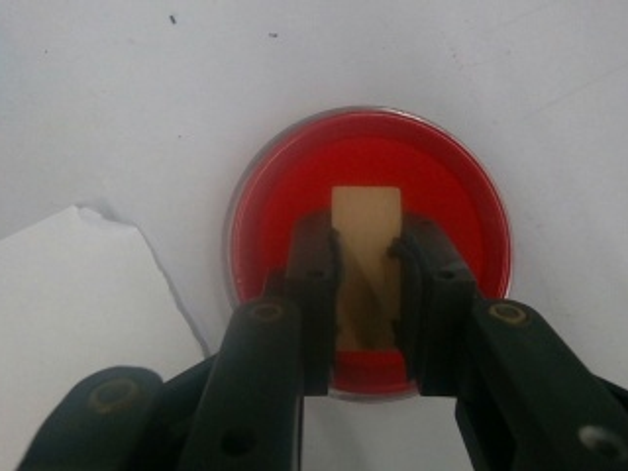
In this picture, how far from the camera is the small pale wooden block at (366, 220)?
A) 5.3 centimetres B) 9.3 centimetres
B
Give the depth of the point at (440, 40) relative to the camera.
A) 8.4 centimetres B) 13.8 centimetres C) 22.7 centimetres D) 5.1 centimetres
B
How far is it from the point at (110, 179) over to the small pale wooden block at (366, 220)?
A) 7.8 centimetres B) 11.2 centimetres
A
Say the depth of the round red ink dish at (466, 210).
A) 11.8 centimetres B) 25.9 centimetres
A
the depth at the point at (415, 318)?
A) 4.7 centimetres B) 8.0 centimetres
B
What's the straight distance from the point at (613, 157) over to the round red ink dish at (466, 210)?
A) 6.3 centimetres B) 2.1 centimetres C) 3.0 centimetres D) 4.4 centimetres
A
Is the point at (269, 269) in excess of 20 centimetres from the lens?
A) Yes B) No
B
